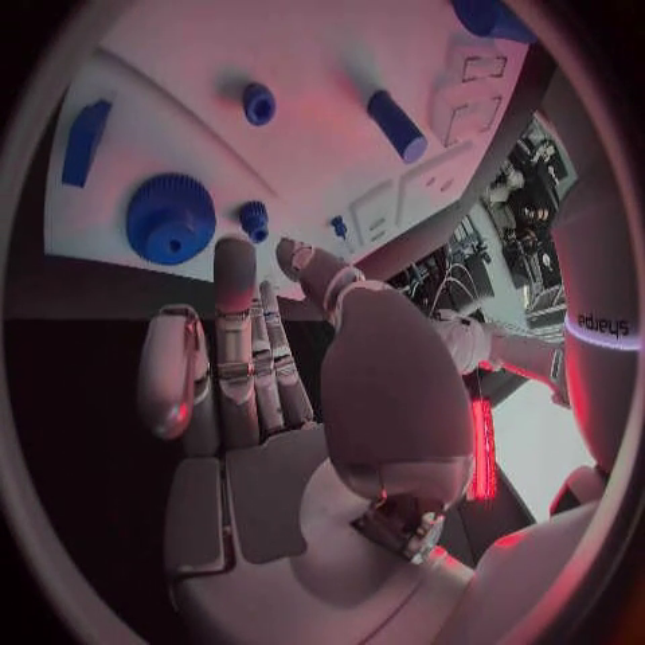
Find the depth of the toothed blue gear at (171, 219). In meters, please. Format: JSON
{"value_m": 0.076}
Tell me how far into the scene the spot at (327, 128) sits, measured from the camera. In meters, please. Format: JSON
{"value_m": 0.091}
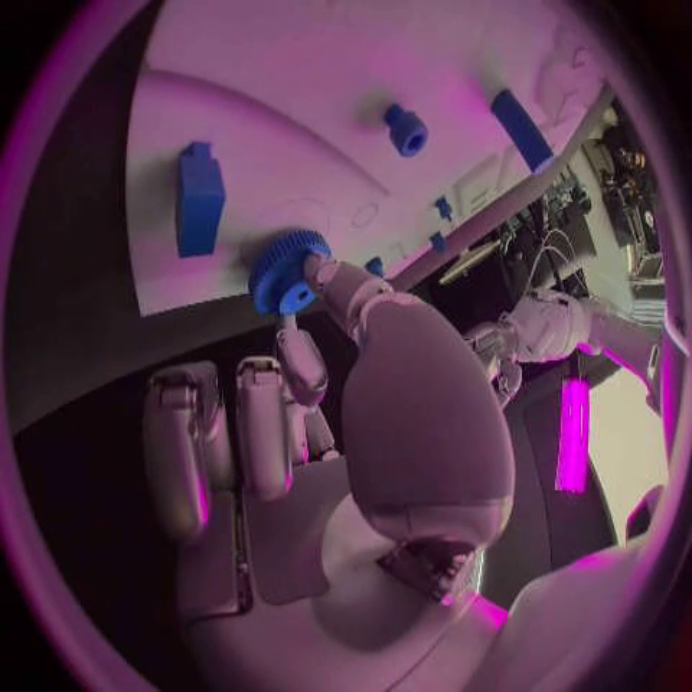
Find the depth of the blue block at (199, 198). In meters, please. Format: JSON
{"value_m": 0.037}
Tell me how far into the scene the spot at (317, 215) sits, measured from the camera. In meters, please. Format: JSON
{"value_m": 0.119}
